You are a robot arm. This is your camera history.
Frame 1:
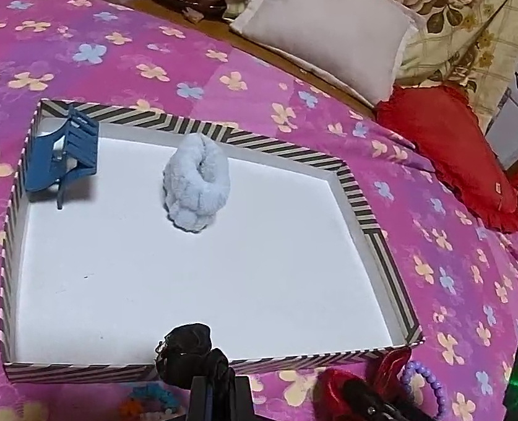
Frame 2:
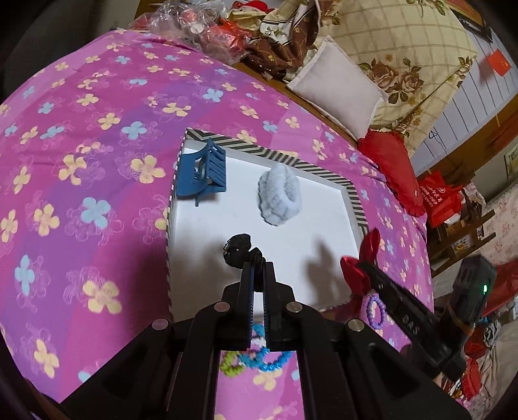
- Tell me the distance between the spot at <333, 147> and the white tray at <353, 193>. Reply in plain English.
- Between the spot at <333, 147> and the white tray at <353, 193>, the distance is 172 mm.
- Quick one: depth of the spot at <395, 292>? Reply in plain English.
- In this image, the depth of the spot at <395, 292> is roughly 141 mm.
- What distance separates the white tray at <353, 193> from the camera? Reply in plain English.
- Relative to the camera, the white tray at <353, 193> sits at a depth of 371 mm.
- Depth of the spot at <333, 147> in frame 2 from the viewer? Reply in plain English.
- The depth at the spot at <333, 147> in frame 2 is 476 mm.
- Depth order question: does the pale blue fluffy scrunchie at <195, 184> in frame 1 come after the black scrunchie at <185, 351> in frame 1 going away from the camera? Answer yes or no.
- Yes
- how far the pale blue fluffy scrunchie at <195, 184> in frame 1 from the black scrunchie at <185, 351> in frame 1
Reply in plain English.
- The Euclidean distance from the pale blue fluffy scrunchie at <195, 184> in frame 1 to the black scrunchie at <185, 351> in frame 1 measures 160 mm.
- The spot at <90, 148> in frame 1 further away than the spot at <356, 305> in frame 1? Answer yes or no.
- No
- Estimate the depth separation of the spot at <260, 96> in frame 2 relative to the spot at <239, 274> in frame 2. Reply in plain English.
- The front-to-back separation from the spot at <239, 274> in frame 2 back to the spot at <260, 96> in frame 2 is 221 mm.
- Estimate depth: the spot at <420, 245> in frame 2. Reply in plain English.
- The distance between the lens and the spot at <420, 245> in frame 2 is 597 mm.
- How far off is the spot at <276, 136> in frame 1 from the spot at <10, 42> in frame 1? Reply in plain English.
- Taking depth into account, the spot at <10, 42> in frame 1 and the spot at <276, 136> in frame 1 are 358 mm apart.
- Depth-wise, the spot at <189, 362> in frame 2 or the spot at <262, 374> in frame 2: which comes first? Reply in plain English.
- Between the spot at <189, 362> in frame 2 and the spot at <262, 374> in frame 2, the one closer to the camera is the spot at <189, 362> in frame 2.
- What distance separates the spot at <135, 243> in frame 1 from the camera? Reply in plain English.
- The depth at the spot at <135, 243> in frame 1 is 269 mm.
